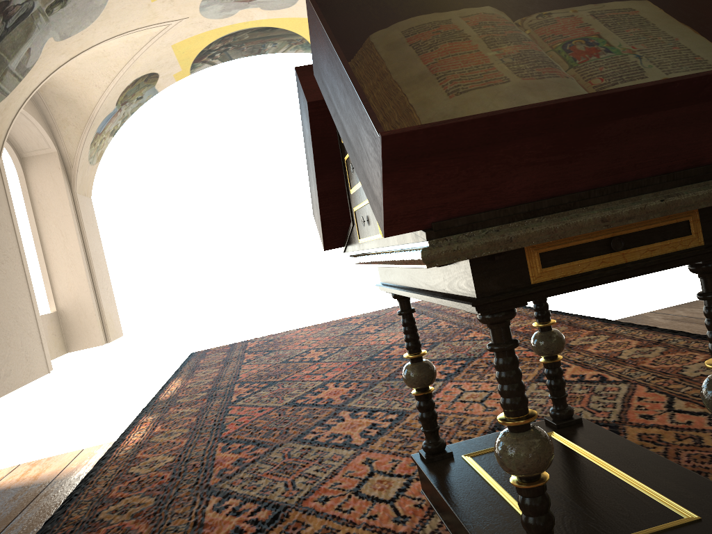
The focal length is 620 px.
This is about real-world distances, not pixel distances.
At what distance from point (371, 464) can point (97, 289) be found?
15.2m

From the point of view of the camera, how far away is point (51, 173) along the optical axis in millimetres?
16161

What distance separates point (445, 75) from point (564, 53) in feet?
0.96

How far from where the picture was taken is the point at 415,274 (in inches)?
84.3

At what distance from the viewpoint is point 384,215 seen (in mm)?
1361

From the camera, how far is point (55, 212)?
16.2m

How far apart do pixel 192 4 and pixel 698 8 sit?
47.6 feet

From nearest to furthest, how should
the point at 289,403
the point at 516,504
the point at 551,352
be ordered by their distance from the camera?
the point at 516,504 → the point at 551,352 → the point at 289,403

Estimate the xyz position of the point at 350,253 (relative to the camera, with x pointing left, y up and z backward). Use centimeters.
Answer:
(2, 11, -270)

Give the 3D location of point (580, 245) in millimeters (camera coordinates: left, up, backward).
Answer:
(-576, 86, -1580)

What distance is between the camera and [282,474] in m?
3.54

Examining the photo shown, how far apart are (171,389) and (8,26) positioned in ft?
24.3

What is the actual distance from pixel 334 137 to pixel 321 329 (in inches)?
291

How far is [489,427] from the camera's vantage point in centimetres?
357

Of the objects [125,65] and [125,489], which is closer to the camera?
[125,489]

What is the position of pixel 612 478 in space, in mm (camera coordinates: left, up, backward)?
(-936, -724, -2246)

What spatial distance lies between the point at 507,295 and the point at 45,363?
1248 cm

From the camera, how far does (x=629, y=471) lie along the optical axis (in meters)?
2.27

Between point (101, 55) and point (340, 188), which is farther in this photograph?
point (101, 55)

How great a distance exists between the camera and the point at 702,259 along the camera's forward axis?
162 centimetres

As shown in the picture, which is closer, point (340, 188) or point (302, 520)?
point (340, 188)

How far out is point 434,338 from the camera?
6901mm

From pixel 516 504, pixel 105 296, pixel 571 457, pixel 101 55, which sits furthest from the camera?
pixel 105 296
